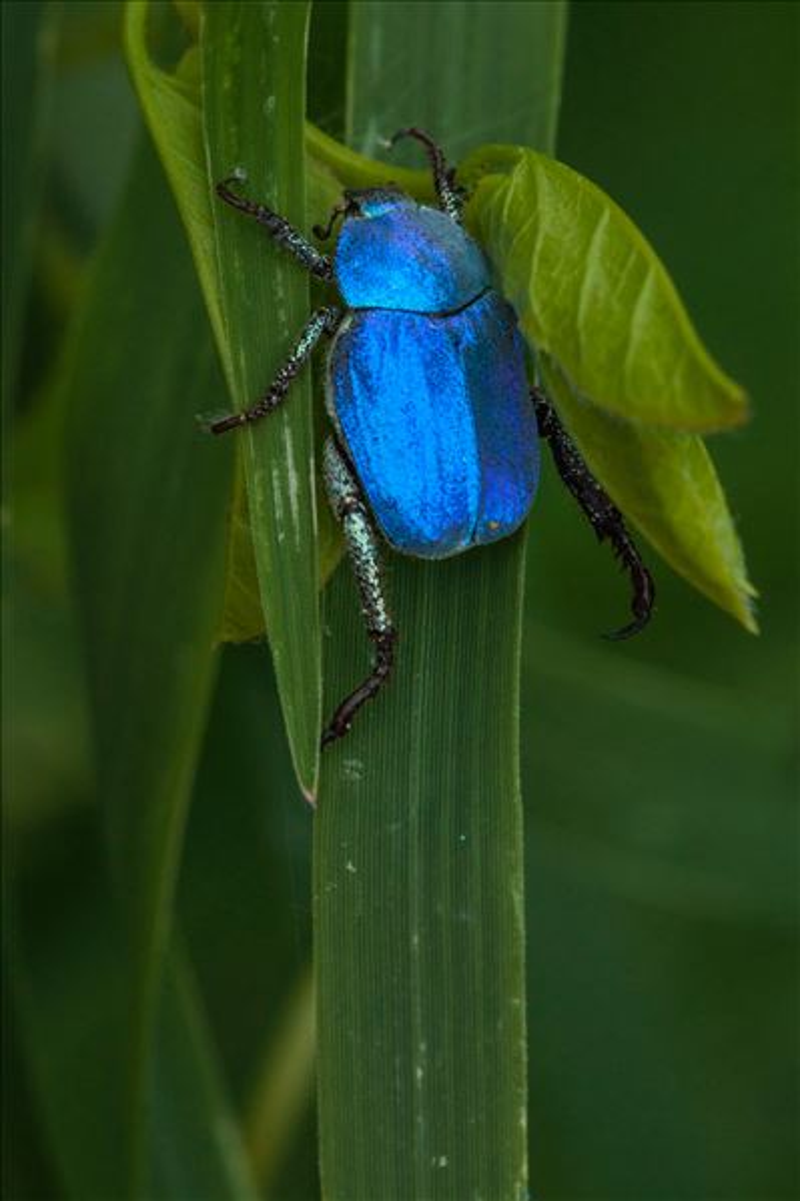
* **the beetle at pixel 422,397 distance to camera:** 2.3 inches
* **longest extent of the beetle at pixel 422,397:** 0.5 inches
